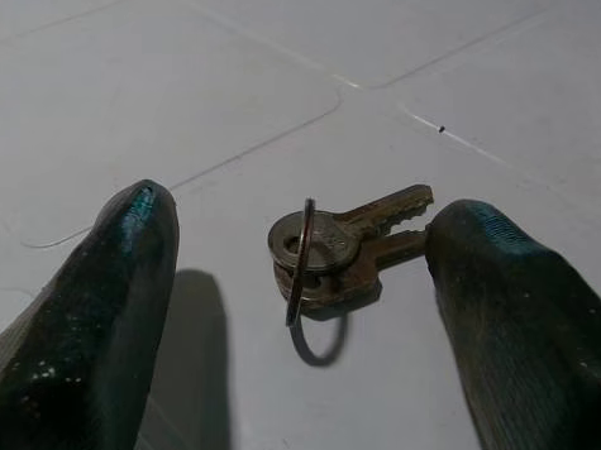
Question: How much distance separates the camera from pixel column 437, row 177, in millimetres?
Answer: 141

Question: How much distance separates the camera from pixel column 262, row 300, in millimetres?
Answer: 113

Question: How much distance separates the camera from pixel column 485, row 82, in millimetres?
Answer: 174

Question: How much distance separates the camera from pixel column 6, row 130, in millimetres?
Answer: 153

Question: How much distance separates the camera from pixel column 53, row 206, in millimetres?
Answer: 131

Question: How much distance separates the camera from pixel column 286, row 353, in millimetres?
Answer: 105

